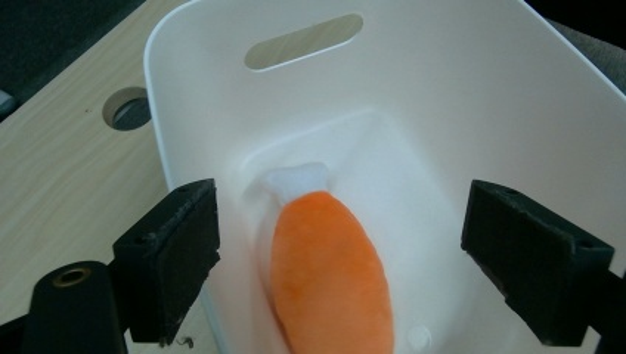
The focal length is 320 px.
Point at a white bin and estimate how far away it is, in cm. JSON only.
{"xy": [456, 98], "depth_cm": 23.2}
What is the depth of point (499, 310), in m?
0.236
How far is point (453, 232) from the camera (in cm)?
26.2
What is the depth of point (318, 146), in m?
0.284
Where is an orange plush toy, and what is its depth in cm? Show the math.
Position in the image: (327, 273)
Endpoints: (271, 269), (375, 255)
Apparent span = sqrt((375 - 271)**2 + (269 - 255)**2) = 105 px
Physical span ~ 6.8 cm
Depth = focal length * physical span / apparent span = 320 * 6.8 / 105 = 20.7 cm
